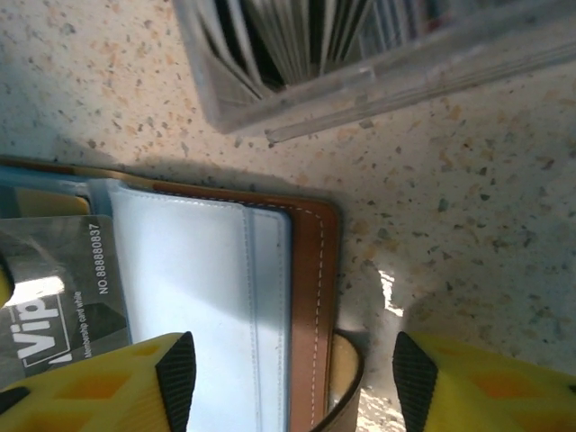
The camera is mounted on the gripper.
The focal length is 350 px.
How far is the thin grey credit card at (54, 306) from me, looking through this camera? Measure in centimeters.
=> 12.0
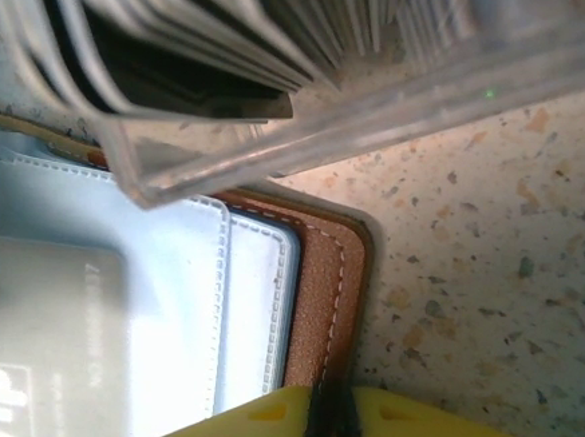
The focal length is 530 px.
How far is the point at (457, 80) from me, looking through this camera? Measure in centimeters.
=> 6.8
